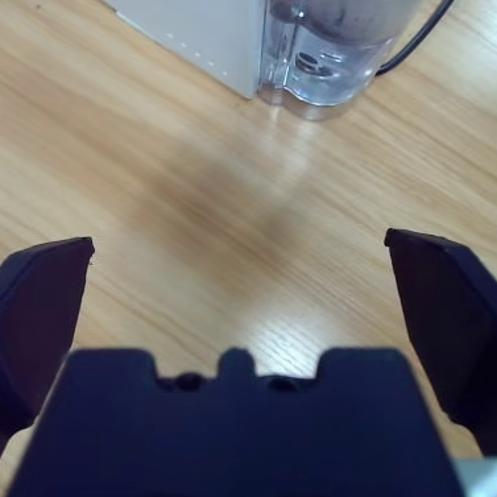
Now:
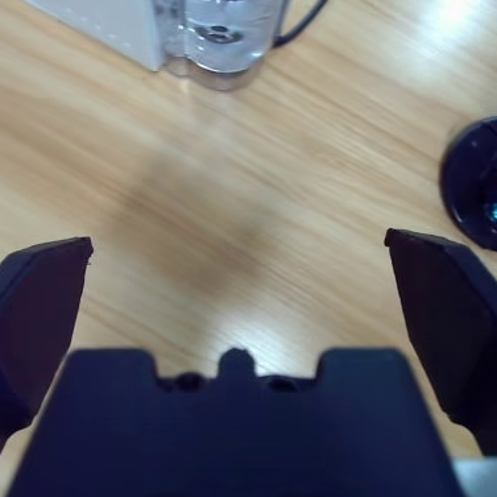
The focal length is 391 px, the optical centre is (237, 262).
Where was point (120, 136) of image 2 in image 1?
[208, 162]
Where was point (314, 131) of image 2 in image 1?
[407, 166]
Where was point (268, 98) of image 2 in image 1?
[360, 129]
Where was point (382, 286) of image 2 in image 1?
hidden
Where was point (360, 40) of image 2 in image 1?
[464, 71]
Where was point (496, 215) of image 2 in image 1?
out of view
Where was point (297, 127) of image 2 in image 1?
[389, 161]
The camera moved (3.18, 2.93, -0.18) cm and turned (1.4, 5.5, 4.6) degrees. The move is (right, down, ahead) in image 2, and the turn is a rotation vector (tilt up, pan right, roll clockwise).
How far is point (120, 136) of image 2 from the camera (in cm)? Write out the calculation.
In image 1: (208, 162)
Lens distortion: small
With the camera's turn undone = (208, 162) rotated by (-1.4, -5.5, -4.6) degrees = (163, 175)
Shift in x = 163 - 120 = 43 px
Pixels from centre = 163 - 237 = -74 px
Depth = (focal length · move right - pixels from centre · move ahead) / shift = (391 · 3.18 - (-74) · (-0.18)) / 43 = (1243.38 - 13.32) / 43 = 1230.06 / 43 = 28.6 cm
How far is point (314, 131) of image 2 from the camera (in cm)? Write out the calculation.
In image 1: (407, 166)
Lens distortion: small
With the camera's turn undone = (407, 166) rotated by (-1.4, -5.5, -4.6) degrees = (356, 168)
Shift in x = 356 - 314 = 42 px
Pixels from centre = 356 - 237 = 119 px
Depth = (focal length · move right - pixels from centre · move ahead) / shift = (391 · 3.18 - 119 · (-0.18)) / 42 = (1243.38 - (-21.42)) / 42 = 1264.8 / 42 = 30.1 cm
